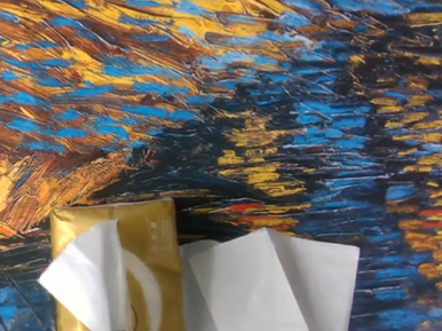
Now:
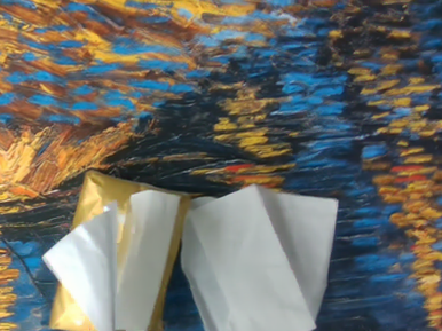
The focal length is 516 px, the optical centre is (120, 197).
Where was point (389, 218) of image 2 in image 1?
[418, 268]
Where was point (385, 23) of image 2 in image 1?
[412, 48]
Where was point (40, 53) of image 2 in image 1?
[21, 72]
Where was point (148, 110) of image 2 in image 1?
[143, 139]
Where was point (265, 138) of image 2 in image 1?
[276, 174]
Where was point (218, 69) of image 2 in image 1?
[223, 95]
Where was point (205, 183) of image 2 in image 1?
[207, 224]
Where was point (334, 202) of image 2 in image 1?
[355, 249]
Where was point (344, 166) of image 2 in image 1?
[366, 208]
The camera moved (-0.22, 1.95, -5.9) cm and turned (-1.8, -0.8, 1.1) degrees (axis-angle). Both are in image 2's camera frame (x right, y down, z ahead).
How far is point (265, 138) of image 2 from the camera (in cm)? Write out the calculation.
In image 1: (276, 174)
Lens distortion: small
Without the rotation = (276, 174) rotated by (1.8, 0.8, -1.1) degrees = (284, 155)
Shift in x = 284 − 265 = 19 px
Pixels from centre = 284 − 120 = 164 px
Depth = (focal length × move right − pixels from centre × move ahead) / shift = (516 × (-0.22) − 164 × (-5.9)) / 19 = (-113.52 − (-967.6)) / 19 = 854.08 / 19 = 45.0 cm
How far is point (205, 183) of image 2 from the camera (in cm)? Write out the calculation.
In image 1: (207, 224)
Lens distortion: small
Without the rotation = (207, 224) rotated by (1.8, 0.8, -1.1) degrees = (215, 206)
Shift in y = 206 − 183 = 23 px
Pixels from centre = 206 − 197 = 9 px
Depth = (focal length × move down − pixels from centre × move ahead) / shift = (516 × 1.95 − 9 × (-5.9)) / 23 = (1006.2 − (-53.1)) / 23 = 1059.3 / 23 = 46.1 cm
